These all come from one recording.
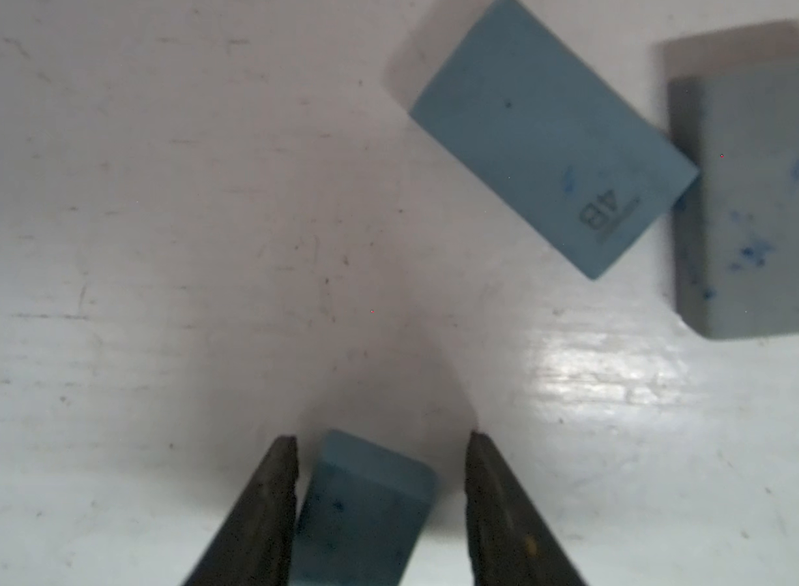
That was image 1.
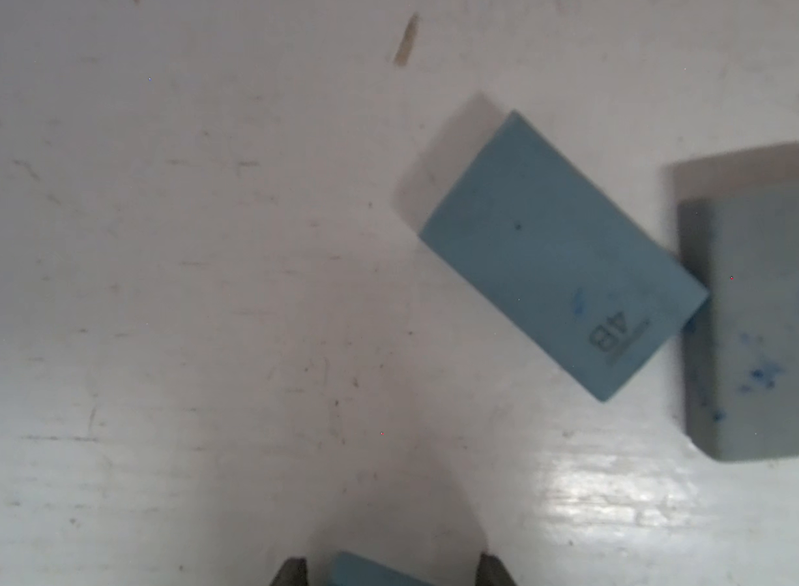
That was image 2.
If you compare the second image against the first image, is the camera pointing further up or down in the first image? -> Down.
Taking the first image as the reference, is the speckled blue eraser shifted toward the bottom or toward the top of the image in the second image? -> Toward the bottom.
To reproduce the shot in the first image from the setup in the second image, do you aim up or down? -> Down.
